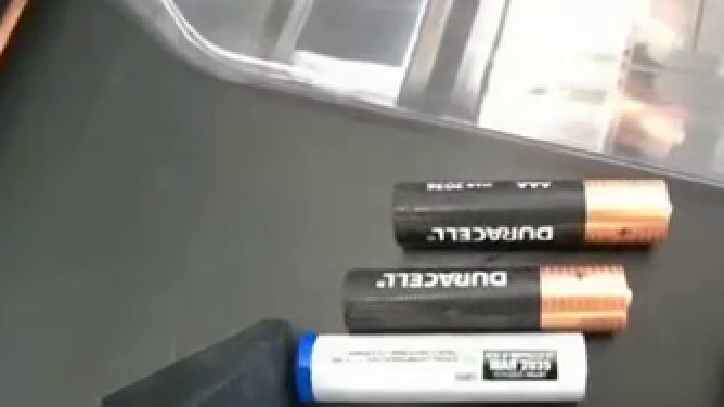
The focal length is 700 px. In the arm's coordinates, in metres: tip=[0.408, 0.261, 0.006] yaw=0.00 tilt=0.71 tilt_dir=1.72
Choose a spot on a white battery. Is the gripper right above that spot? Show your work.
White battery: pixel (441, 371)
Spot straight below the gripper: (524, 361)
Gap right in the image ≈ -0.012 m
Gap up in the image ≈ -0.003 m
Image right, in the arm's axes = (cos(yaw), sin(yaw)) = (cos(0.00), sin(0.00)) = (1.000, 0.000)
Image up, in the arm's axes = (-sin(yaw), cos(yaw)) = (0.000, 1.000)
Move = gap right × image right + gap up × image up = -0.012 × (1.000, 0.000) + (-0.003) × (0.000, 1.000) = (-0.012, -0.003) m
New position = tip + move = (0.408, 0.261) + (-0.012, -0.003) = (0.396, 0.258) m
Distance to move = √((-0.012)² + (-0.003)²) = 0.012 m
Lined up (within 0.02 m)? 0.012 < 0.02, so yes
